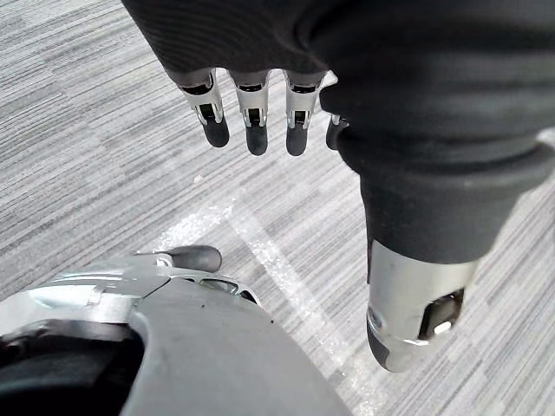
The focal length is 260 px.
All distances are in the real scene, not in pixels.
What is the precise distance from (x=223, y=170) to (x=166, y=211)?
0.147 m

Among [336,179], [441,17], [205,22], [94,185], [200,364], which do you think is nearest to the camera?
[441,17]

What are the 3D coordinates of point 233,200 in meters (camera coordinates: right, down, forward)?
(-0.113, -0.034, 0.576)

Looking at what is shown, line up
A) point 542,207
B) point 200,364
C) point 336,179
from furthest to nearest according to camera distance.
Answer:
point 542,207, point 336,179, point 200,364

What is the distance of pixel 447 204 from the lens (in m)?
0.061

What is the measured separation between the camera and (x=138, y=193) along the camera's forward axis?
0.529 metres

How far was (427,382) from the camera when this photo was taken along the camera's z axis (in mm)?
642

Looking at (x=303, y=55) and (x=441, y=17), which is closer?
(x=441, y=17)

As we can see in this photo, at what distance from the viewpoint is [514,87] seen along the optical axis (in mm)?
46

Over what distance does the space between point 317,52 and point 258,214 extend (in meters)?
0.530

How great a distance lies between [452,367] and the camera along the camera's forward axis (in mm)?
667

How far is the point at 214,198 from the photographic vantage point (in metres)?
0.566

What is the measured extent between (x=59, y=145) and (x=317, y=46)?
633 millimetres

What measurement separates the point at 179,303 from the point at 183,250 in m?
0.399

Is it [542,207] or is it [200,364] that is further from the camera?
[542,207]

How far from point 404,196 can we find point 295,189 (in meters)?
0.556

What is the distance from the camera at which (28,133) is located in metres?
0.493

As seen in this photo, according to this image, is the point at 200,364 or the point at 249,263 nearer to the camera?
the point at 200,364

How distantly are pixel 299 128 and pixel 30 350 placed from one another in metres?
0.189

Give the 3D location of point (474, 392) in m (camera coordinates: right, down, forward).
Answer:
(0.493, 0.457, 0.678)

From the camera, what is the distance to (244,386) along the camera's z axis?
91 mm

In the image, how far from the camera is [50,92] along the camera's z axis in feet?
1.673

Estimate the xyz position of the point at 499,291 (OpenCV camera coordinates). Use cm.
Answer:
(60.0, 21.1, 73.5)
